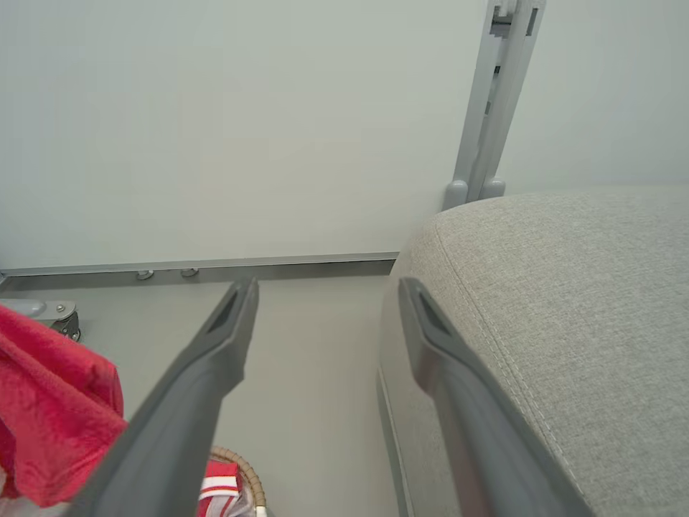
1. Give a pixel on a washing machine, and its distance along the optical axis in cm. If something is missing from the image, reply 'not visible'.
not visible
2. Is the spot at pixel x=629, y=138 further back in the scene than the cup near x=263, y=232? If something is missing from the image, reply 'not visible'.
not visible
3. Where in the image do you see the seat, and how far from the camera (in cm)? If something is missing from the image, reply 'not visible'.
x=608, y=302, 25 cm
